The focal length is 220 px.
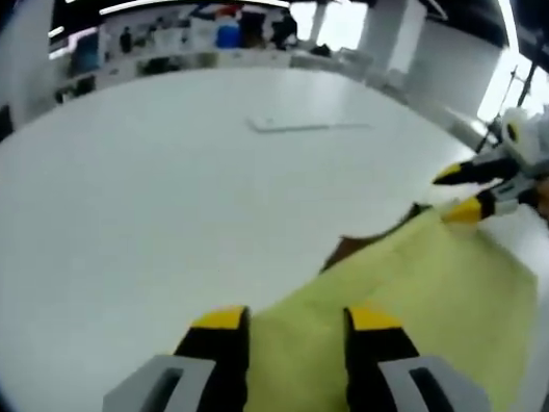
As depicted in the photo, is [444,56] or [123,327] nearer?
[123,327]

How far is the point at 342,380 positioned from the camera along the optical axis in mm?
90

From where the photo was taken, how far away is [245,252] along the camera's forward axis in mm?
161

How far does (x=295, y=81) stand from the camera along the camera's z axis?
0.632 m

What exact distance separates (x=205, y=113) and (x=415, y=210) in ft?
1.139

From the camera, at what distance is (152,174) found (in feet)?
0.701

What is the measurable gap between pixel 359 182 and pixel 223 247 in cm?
17.5

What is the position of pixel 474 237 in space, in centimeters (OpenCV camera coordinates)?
(25.4, 3.8, 19.3)

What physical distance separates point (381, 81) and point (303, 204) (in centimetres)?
366.6

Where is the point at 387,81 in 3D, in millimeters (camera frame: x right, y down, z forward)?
(1755, -2037, 2814)

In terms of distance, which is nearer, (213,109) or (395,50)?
(213,109)

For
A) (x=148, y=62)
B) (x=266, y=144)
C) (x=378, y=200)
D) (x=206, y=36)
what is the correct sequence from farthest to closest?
(x=148, y=62)
(x=206, y=36)
(x=266, y=144)
(x=378, y=200)

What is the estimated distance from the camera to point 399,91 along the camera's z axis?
268.4 cm

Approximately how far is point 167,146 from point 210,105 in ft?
0.537

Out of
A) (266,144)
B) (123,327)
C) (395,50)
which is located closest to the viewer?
(123,327)

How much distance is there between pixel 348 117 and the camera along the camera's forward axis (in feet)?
1.425

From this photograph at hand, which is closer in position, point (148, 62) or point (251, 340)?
point (251, 340)

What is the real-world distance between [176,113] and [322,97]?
0.372 metres

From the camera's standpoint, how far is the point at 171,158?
0.781ft

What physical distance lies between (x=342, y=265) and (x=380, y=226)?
0.254ft

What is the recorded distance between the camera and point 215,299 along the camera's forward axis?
5.16 inches

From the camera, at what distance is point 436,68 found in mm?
3088

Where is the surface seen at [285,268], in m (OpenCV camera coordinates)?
(0.007, 0.045, 0.155)
